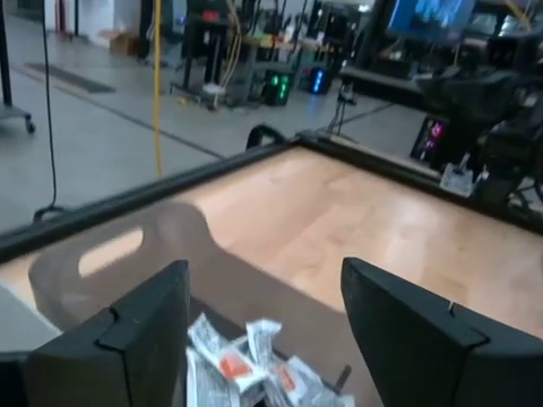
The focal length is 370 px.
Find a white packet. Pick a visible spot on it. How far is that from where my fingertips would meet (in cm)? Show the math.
Where the fingertips would meet: pixel (263, 271), depth ≈ 11.0 cm
White packet: pixel (220, 352), depth ≈ 24.1 cm
Forward = object depth − fingertip depth = 24.1 − 11.0 = 13.1 cm
Right of the fingertips ≈ -1.6 cm
Down from the fingertips ≈ 7.7 cm
Distance = √(forward² + right² + down²) = √(13.1² + (-1.6)² + 7.7²) = 15.3 cm
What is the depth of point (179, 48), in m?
4.692
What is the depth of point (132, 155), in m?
2.512
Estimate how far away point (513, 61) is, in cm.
47.9
